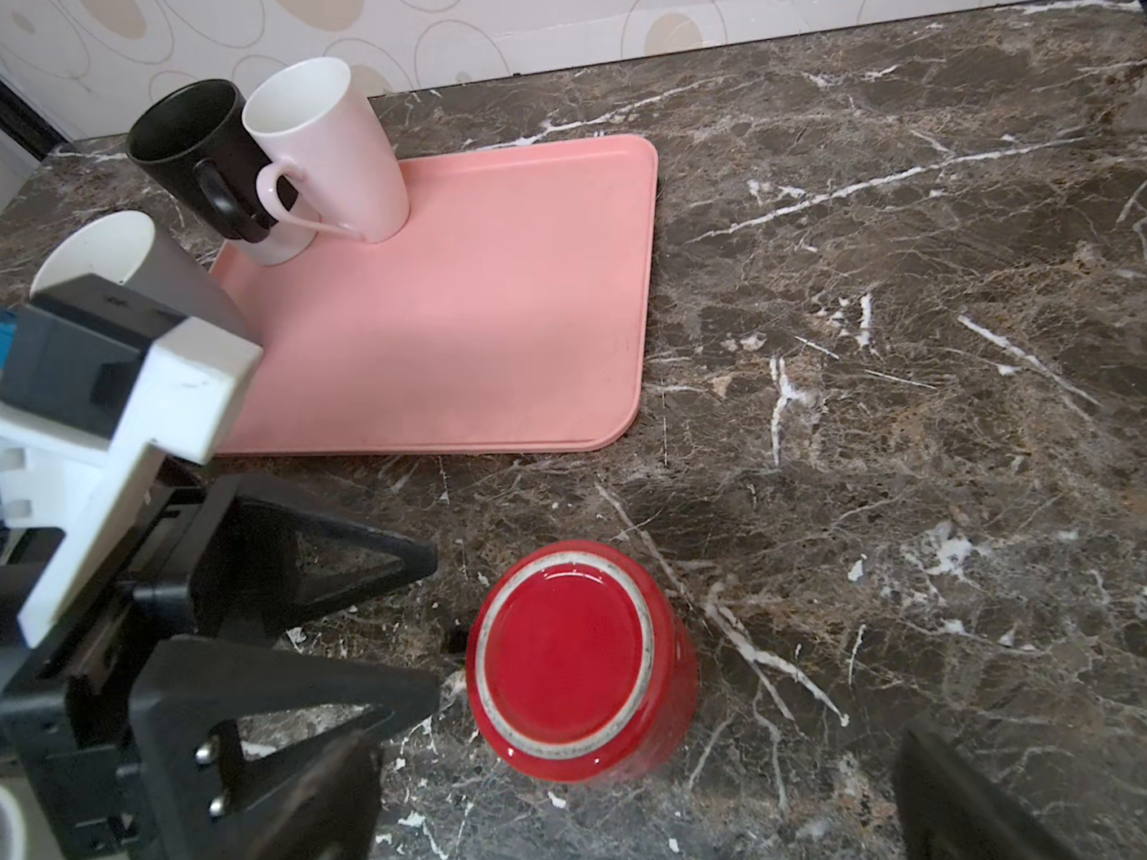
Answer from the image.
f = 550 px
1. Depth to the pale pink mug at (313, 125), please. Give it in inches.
14.3 inches
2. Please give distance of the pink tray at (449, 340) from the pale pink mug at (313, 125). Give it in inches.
6.0 inches
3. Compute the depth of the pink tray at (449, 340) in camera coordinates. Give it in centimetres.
39.6 centimetres
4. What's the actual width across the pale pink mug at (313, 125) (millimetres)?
94 millimetres
